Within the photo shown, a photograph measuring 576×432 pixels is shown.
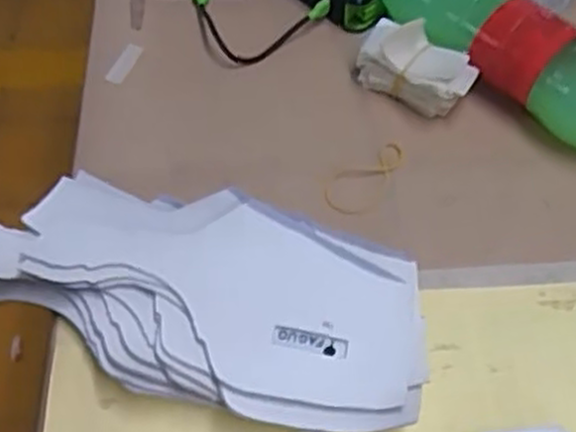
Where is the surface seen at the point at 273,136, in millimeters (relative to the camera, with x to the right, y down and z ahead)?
(-9, -47, 464)

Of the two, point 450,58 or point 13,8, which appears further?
point 13,8

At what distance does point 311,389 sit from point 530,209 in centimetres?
17.0

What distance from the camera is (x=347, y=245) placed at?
15.09 inches

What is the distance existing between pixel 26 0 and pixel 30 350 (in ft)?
2.306

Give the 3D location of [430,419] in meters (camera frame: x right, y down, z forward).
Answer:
(0.066, 0.094, 0.355)

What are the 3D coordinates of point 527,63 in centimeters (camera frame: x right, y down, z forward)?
(14.2, -9.0, 45.7)

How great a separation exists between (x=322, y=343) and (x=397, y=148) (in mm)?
141

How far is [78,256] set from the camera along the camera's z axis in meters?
0.389

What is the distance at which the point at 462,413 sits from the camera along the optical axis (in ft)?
1.179

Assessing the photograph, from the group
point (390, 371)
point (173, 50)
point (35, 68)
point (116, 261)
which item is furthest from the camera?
point (35, 68)

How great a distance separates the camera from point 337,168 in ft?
1.455

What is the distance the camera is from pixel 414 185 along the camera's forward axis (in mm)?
435

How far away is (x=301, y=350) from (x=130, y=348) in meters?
0.078

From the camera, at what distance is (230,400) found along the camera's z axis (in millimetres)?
336

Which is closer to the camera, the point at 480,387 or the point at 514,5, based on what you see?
the point at 480,387

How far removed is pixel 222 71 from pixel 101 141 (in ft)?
0.289

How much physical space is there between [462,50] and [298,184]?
13.1 centimetres

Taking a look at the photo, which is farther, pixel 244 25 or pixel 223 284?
pixel 244 25

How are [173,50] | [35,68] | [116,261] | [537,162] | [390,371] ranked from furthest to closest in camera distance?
[35,68]
[173,50]
[537,162]
[116,261]
[390,371]

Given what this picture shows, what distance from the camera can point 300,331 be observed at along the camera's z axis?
0.359m

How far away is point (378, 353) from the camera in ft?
1.153

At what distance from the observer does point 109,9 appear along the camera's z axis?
514 mm
